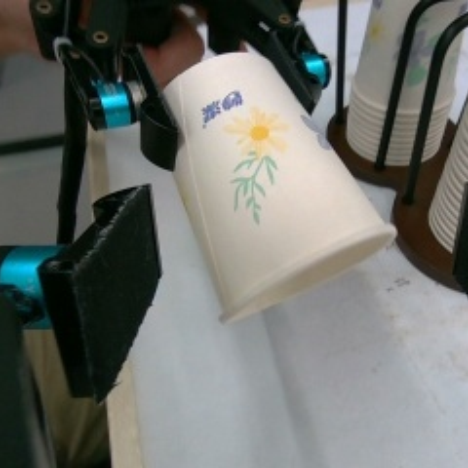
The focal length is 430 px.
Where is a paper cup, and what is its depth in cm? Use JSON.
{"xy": [289, 225], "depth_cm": 12.1}
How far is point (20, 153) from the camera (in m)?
1.513
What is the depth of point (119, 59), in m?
0.149
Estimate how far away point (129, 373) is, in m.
0.222
